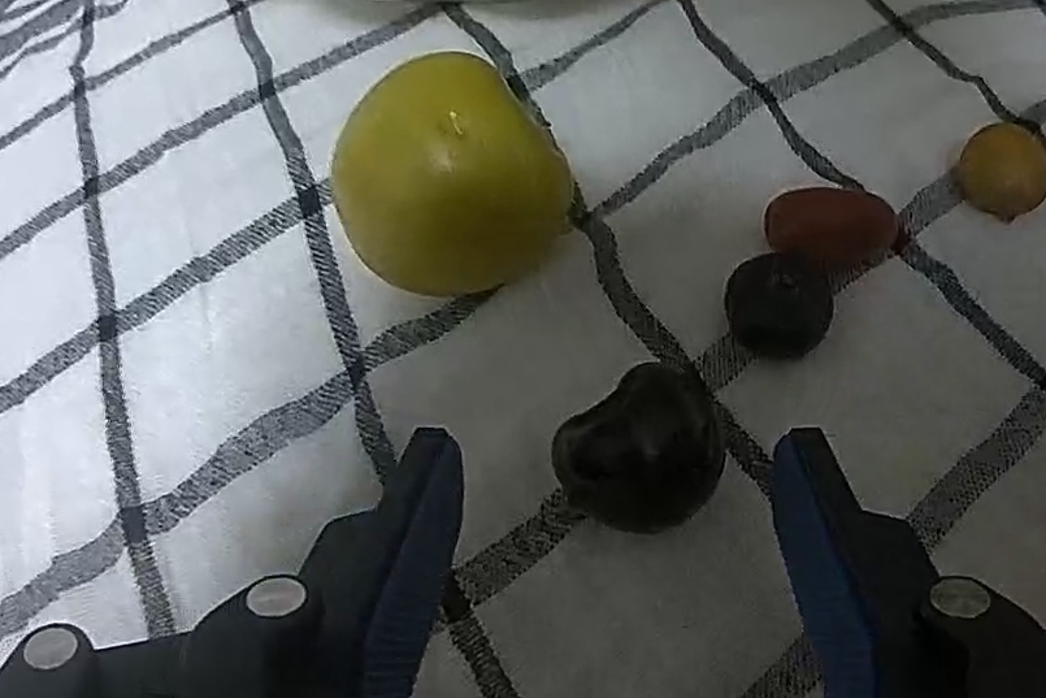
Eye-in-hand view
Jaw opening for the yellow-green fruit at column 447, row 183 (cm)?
4.3 centimetres
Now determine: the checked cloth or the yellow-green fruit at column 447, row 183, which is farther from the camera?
the checked cloth
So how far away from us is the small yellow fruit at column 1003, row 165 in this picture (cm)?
17.1 centimetres
